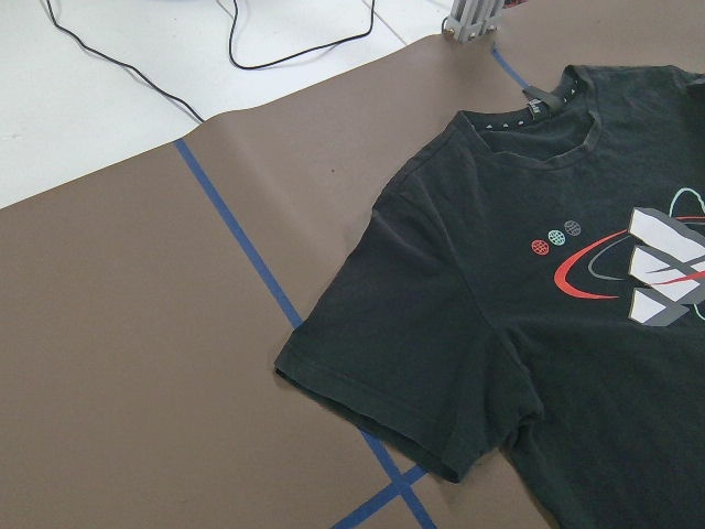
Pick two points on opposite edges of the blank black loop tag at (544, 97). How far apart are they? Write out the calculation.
Actual size ≈ 4.9 cm
Endpoints: (529, 86), (560, 109)
Size in pixels = √((560 − 529)² + (109 − 86)²) = 39 px
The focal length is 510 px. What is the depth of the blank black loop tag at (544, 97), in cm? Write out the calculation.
Distance from the camera = focal length × actual size / size in pixels = 510 × 4.9 / 39 = 64.1 cm
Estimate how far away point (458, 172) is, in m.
0.547
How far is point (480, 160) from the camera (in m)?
0.556
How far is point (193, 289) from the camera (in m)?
0.462
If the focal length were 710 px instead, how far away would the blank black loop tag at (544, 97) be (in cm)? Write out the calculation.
Distance from the camera = focal length × actual size / size in pixels = 710 × 4.9 / 39 = 89.2 cm
